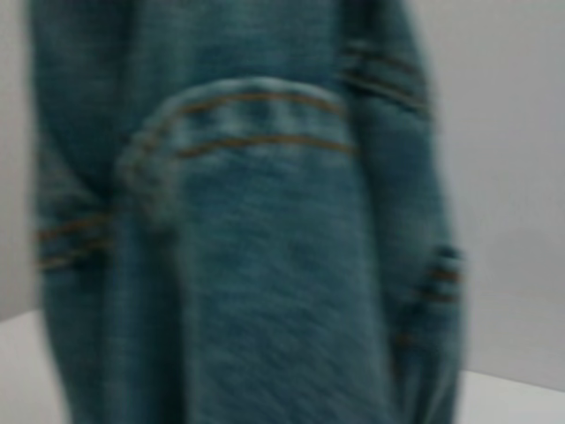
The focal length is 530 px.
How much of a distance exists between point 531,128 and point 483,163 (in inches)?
1.43

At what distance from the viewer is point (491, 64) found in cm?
32.7

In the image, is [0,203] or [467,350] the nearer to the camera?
[467,350]

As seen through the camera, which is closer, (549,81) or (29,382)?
(549,81)

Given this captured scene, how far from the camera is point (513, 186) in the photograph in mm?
342

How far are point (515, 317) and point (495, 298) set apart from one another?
0.017 m

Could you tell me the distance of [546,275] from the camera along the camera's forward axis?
347mm

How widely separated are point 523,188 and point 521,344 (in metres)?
0.111

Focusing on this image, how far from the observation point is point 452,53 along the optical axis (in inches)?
13.33

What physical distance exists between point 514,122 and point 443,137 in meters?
0.045

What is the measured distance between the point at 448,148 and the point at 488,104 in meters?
0.038

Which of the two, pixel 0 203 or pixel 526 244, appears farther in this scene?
pixel 0 203

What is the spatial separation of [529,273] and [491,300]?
3.5cm

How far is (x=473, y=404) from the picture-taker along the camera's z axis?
0.367 meters

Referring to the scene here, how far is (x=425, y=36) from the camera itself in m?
0.346

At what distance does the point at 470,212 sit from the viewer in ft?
1.192

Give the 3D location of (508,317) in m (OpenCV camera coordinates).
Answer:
(0.151, 0.071, 0.370)

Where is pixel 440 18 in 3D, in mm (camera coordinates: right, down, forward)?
(95, -121, 336)

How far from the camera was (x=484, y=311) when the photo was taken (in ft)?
1.246

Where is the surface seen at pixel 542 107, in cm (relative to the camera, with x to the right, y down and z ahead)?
(15.0, -6.3, 31.9)

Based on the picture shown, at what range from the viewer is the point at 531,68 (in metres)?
0.315
